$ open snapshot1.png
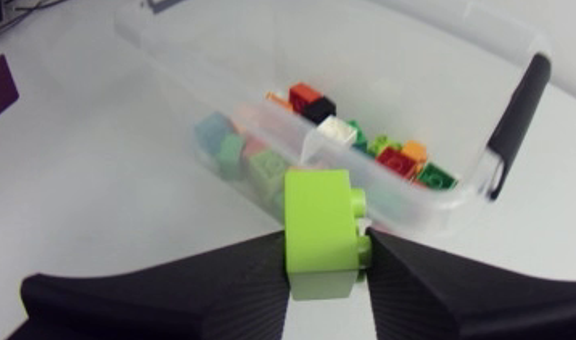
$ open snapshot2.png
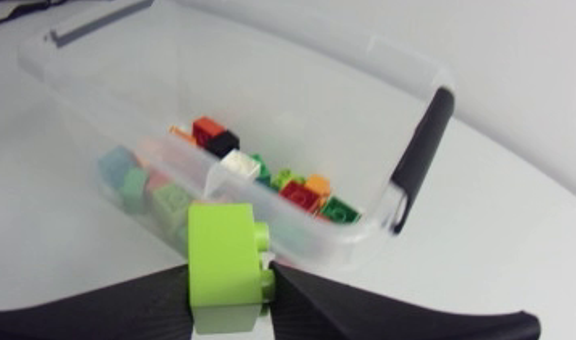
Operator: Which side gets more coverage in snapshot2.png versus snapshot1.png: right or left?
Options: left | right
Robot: right
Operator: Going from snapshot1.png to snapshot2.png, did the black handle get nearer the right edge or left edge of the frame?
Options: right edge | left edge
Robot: left edge
